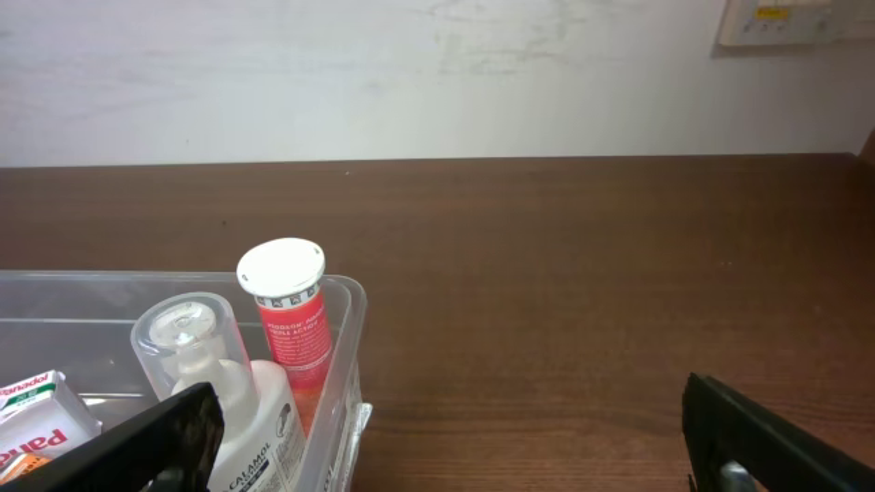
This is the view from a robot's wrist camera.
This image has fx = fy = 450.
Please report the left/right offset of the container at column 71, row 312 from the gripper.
left by 21.0 centimeters

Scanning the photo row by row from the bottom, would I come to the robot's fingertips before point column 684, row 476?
no

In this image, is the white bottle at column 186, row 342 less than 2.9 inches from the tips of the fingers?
no

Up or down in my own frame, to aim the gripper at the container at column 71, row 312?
down

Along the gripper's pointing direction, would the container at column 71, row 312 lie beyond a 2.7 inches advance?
yes

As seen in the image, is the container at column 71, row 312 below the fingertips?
no

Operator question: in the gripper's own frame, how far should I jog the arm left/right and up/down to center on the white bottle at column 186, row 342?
left by 9.7 centimeters / down by 3.6 centimeters

